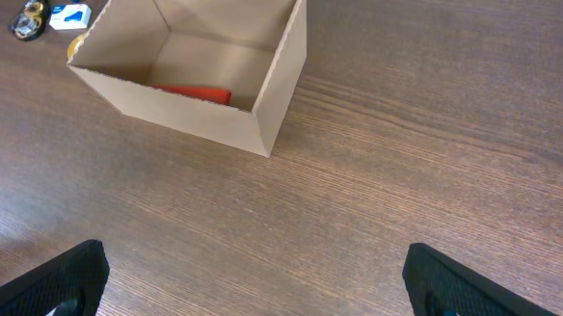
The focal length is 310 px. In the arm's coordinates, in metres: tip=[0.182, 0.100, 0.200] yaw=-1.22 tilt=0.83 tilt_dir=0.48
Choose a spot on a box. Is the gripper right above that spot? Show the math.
Box: pixel (196, 27)
Spot straight below the gripper: (289, 266)
Error right in the picture ≈ -0.109 m
Error up in the picture ≈ 0.286 m
Picture right, in the arm's axes = (cos(yaw), sin(yaw)) = (cos(-1.22), sin(-1.22)) = (0.344, -0.939)
Picture up, in the arm's axes = (-sin(yaw), cos(yaw)) = (0.939, 0.344)
Move = error right × picture right + error up × picture up = -0.109 × (0.344, -0.939) + 0.286 × (0.939, 0.344) = (0.231, 0.201) m
New position = tip + move = (0.182, 0.100) + (0.231, 0.201) = (0.413, 0.301) m
Distance to move = √(0.231² + 0.201²) = 0.306 m
Lined up (within 0.02 m)? 0.306 ≥ 0.02, so no
